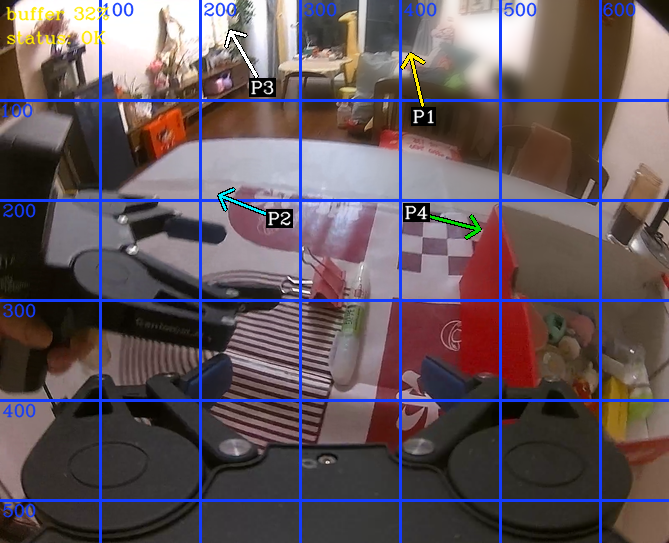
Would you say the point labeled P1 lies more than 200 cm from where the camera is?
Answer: yes
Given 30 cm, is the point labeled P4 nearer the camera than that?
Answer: no
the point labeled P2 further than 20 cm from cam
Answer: yes
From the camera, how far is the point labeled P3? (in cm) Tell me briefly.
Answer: About 294.8 cm from the camera.
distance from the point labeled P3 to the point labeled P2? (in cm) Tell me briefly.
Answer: Best guess: 427.4 cm.
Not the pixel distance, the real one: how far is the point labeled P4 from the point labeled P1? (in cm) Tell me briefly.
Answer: About 440.9 cm, straight-line.
